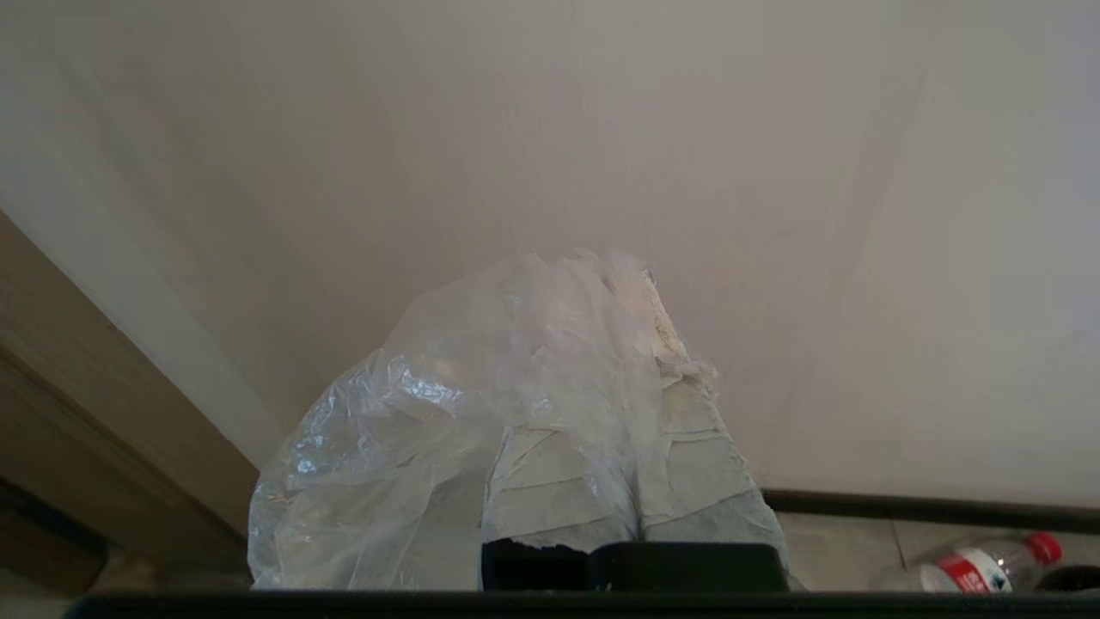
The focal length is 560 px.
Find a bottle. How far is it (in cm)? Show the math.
Position in the image: (999, 566)
Edge pixels: (879, 584), (1060, 557)
Size in pixels = sqrt((1060 - 879)^2 + (584 - 557)^2) = 183 px
Actual size: about 21.4 cm
Depth = focal length * actual size / size in pixels = 560 * 21.4 / 183 = 65.5 cm
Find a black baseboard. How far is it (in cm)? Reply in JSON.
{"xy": [864, 505], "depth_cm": 72.3}
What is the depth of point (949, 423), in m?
0.594
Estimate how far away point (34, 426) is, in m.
0.485
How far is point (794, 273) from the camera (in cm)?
47.0
